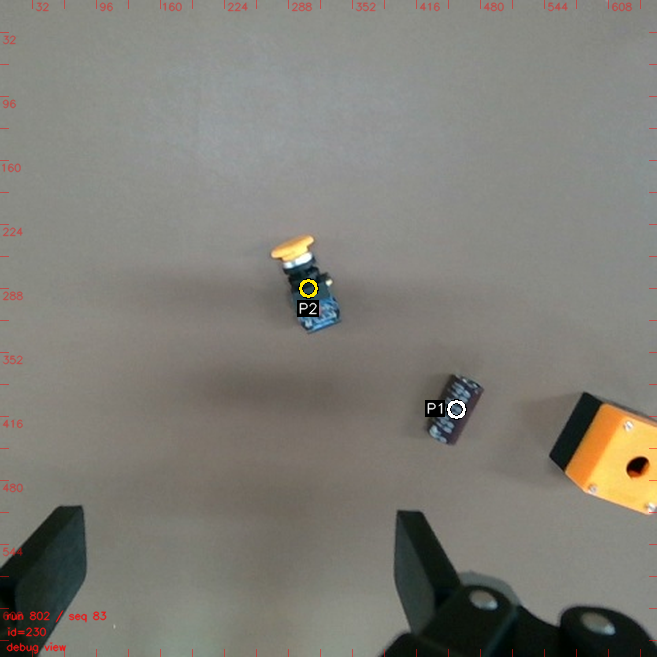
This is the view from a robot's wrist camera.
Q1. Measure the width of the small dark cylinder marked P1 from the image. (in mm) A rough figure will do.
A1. 32 millimeters

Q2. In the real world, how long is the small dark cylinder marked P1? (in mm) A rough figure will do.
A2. 64 millimeters

